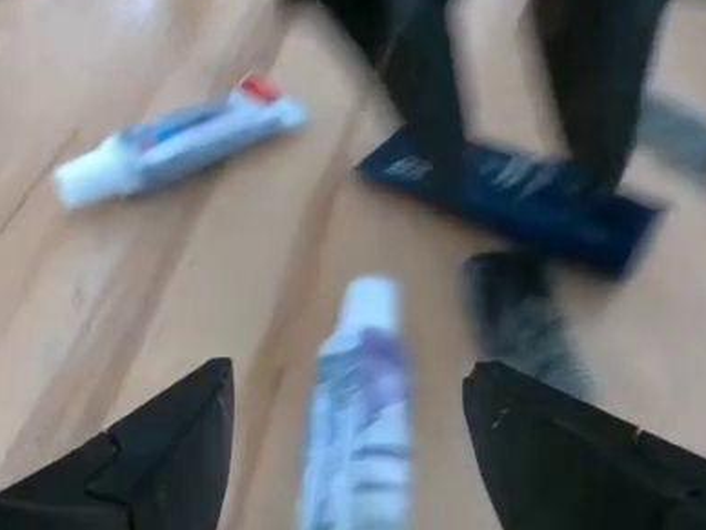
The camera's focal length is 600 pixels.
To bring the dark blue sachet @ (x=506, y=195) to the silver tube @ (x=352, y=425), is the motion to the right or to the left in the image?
left
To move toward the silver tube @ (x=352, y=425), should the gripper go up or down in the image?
down
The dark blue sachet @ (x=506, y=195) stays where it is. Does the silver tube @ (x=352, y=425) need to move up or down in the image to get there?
up
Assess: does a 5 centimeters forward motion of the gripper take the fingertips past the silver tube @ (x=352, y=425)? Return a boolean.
true
